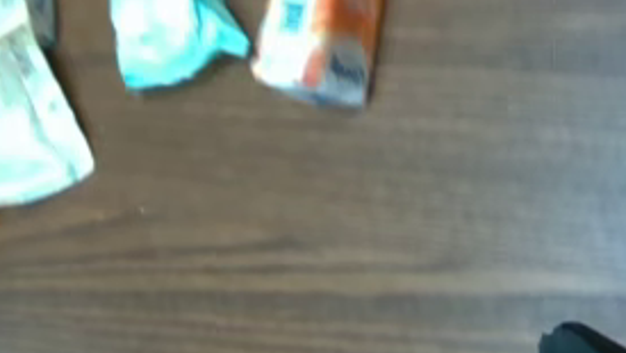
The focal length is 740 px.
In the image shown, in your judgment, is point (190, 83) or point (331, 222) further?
point (190, 83)

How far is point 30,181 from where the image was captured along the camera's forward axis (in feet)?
1.40

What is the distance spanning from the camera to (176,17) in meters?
0.35

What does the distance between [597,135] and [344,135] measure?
102 mm

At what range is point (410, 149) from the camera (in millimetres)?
318

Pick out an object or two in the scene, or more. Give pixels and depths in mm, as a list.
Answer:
- orange packet (324,5): 289 mm

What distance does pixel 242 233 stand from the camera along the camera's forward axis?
0.36 meters

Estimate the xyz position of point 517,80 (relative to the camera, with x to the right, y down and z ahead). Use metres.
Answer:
(0.079, -0.038, 0.298)

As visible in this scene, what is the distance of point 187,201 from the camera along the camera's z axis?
1.241 feet

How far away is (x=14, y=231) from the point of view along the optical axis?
0.45 m

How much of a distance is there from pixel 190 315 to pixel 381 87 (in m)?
0.15

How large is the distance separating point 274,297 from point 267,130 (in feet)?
0.25

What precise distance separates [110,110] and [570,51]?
246 mm

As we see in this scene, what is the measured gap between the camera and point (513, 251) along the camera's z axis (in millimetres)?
294

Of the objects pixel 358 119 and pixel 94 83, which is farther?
pixel 94 83

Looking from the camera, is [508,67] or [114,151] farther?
[114,151]

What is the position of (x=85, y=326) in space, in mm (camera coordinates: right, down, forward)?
(-126, 83, 408)

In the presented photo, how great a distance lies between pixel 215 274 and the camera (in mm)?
364
